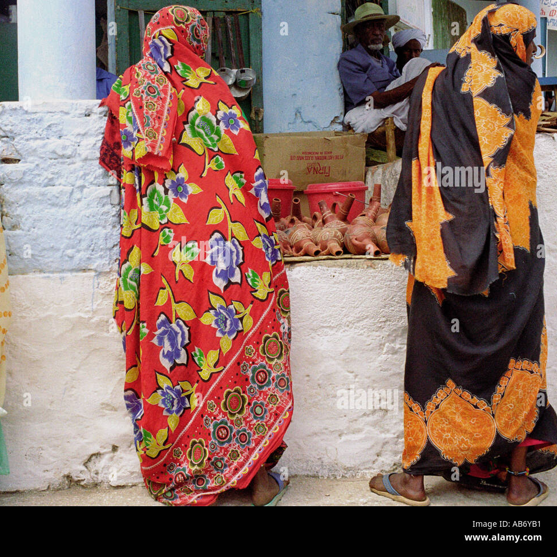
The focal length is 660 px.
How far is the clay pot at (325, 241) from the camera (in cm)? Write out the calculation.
Endpoints: (311, 236), (342, 236)
Real span ≈ 15.3 cm
Apparent span = 342 − 311 = 31 px
Depth = focal length × real span / apparent span = 660 × 15.3 / 31 = 325.7 cm
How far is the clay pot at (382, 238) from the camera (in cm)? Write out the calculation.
Endpoints: (379, 225), (384, 254)
Real span ≈ 13.9 cm
Apparent span = √((384 − 379)² + (254 − 225)²) = 29 px
Depth = focal length × real span / apparent span = 660 × 13.9 / 29 = 316.3 cm
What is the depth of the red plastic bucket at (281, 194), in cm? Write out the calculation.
Endpoints: (281, 179), (281, 217)
Real span ≈ 22.1 cm
Apparent span = 217 − 179 = 38 px
Depth = focal length × real span / apparent span = 660 × 22.1 / 38 = 383.8 cm
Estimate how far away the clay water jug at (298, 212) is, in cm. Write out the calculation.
Endpoints: (292, 200), (310, 229)
Real span ≈ 20.3 cm
Apparent span = √((310 − 292)² + (229 − 200)²) = 34 px
Depth = focal length × real span / apparent span = 660 × 20.3 / 34 = 394.1 cm
